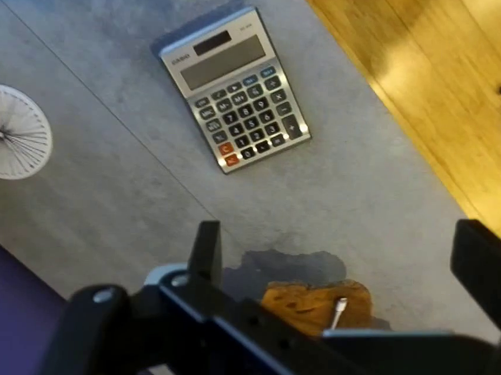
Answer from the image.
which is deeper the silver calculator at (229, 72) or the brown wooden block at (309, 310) brown wooden block
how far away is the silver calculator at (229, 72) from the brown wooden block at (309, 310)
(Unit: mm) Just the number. 283
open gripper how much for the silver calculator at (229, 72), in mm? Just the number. 103
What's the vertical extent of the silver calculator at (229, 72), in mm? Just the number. 16
